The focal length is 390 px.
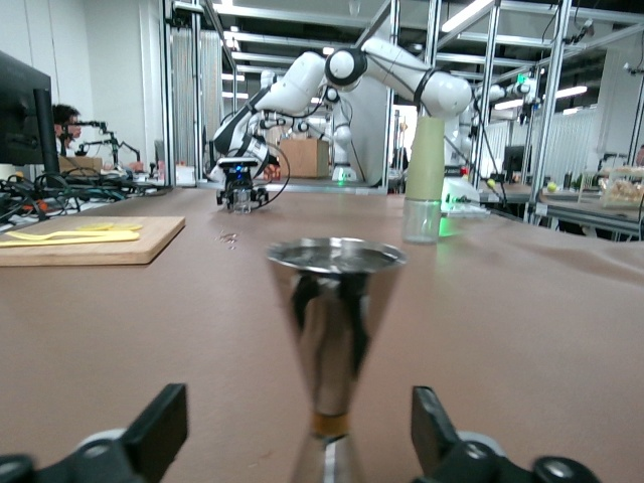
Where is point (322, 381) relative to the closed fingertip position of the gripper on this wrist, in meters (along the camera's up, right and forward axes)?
(0.009, 0.009, -0.013)

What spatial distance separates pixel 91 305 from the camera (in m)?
0.375

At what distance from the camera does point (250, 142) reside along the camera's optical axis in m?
1.142

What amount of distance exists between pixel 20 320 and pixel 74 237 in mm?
264

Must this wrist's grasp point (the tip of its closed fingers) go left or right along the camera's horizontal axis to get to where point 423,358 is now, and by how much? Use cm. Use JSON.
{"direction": "right", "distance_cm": 8.5}

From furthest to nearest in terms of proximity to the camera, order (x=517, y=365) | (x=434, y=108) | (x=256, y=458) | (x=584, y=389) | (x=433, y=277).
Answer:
(x=434, y=108), (x=433, y=277), (x=517, y=365), (x=584, y=389), (x=256, y=458)

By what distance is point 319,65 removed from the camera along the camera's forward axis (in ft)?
3.626

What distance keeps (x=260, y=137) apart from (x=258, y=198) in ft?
0.640

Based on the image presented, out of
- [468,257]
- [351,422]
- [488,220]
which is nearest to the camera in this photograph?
[351,422]

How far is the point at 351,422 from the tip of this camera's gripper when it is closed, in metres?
0.072

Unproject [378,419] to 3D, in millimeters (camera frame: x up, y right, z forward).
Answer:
(-100, 31, 225)

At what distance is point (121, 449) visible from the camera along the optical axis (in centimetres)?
10.6

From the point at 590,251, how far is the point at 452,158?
1.732ft

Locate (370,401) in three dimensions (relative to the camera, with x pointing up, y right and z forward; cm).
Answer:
(-9.6, 2.8, 24.0)

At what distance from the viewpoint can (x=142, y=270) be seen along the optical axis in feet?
1.637

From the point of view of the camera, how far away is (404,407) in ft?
0.777

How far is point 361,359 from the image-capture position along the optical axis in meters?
0.149

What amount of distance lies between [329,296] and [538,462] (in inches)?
2.89

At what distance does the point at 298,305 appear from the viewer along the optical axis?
13.7 centimetres

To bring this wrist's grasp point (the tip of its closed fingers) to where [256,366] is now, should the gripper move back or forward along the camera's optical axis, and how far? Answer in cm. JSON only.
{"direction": "forward", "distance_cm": 11.2}

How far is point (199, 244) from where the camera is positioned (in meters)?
0.662

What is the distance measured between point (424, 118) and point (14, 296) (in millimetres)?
651

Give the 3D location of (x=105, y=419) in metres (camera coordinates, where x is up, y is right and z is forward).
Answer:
(-0.096, -0.122, 0.214)

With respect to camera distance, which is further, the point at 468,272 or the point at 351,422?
the point at 468,272

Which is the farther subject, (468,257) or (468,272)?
(468,257)

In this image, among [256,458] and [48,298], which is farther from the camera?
[48,298]

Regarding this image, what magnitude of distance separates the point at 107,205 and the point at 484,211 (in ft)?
3.623
